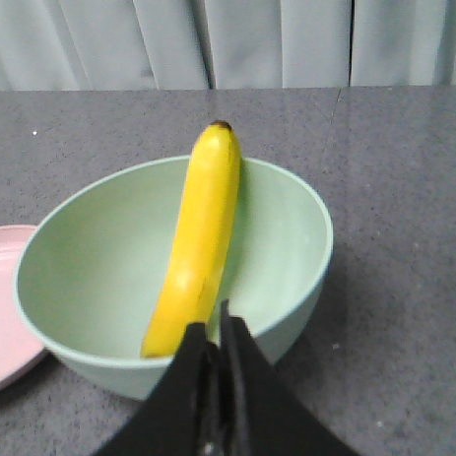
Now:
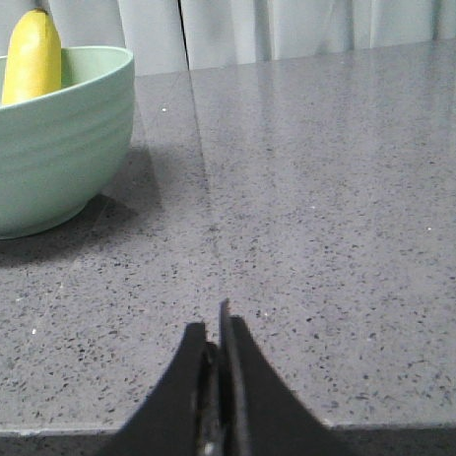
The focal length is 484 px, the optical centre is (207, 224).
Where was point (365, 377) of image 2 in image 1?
out of view
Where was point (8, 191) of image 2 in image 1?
hidden
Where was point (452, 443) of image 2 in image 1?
out of view
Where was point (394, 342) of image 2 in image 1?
out of view
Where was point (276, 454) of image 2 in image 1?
on the gripper
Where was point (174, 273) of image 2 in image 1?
out of view
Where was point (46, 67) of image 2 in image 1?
[227, 197]
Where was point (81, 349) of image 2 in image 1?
out of view
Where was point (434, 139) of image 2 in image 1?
out of view
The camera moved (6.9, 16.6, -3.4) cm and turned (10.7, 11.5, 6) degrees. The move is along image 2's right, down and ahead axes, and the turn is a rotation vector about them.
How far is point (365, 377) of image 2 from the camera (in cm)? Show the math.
Same point in image 1: out of view, so can't triangulate
Depth: about 19.4 cm
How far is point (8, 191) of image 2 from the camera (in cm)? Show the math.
Same point in image 1: hidden, so can't triangulate
Depth: about 28.8 cm
